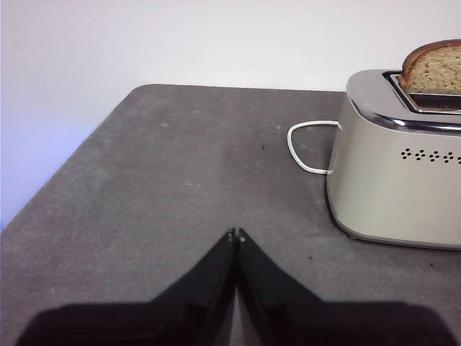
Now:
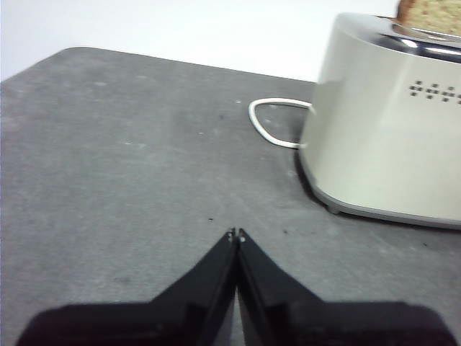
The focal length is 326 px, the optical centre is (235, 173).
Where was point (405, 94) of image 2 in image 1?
[397, 157]
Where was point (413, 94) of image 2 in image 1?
[404, 157]
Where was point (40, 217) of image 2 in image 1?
[136, 253]
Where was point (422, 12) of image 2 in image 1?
[424, 71]
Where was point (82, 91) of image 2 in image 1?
[152, 135]
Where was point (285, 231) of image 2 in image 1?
[310, 257]
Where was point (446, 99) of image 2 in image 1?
[432, 160]
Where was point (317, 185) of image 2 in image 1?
[337, 218]
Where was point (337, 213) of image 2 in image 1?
[356, 240]
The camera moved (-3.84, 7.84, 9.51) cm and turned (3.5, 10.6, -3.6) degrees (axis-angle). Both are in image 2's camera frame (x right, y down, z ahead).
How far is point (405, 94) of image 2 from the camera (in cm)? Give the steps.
In image 1: (397, 157)
Lens distortion: small
Corrected for the turn = (397, 157) rotated by (-3.5, -10.6, 3.6) degrees = (327, 185)
Shift in y = 185 - 94 = 91 px
Pixels from centre = 185 - 173 = 12 px
Depth = (focal length * move down - pixels from centre * move ahead) / shift = (326 * 7.84 - 12 * 9.51) / 91 = (2555.84 - 114.12) / 91 = 2441.72 / 91 = 26.8 cm
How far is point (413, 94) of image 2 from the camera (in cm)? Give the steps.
In image 1: (404, 157)
Lens distortion: small
Corrected for the turn = (404, 157) rotated by (-3.5, -10.6, 3.6) degrees = (333, 185)
Shift in y = 185 - 94 = 91 px
Pixels from centre = 185 - 173 = 12 px
Depth = (focal length * move down - pixels from centre * move ahead) / shift = (326 * 7.84 - 12 * 9.51) / 91 = (2555.84 - 114.12) / 91 = 2441.72 / 91 = 26.8 cm
